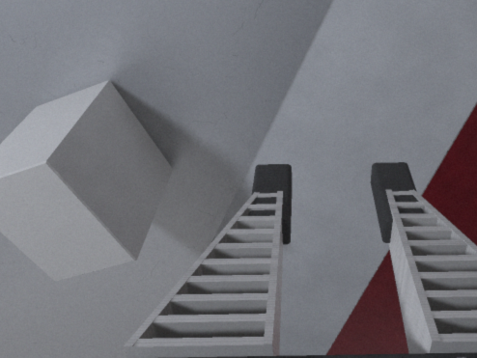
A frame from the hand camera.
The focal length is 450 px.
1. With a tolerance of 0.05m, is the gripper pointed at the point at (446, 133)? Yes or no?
No
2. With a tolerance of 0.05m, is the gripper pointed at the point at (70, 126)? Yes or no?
No
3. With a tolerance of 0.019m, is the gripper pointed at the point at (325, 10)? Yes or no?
Yes
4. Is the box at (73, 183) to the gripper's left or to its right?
Left
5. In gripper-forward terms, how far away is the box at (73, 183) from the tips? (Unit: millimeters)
66mm
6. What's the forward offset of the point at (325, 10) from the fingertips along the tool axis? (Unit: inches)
5.3in
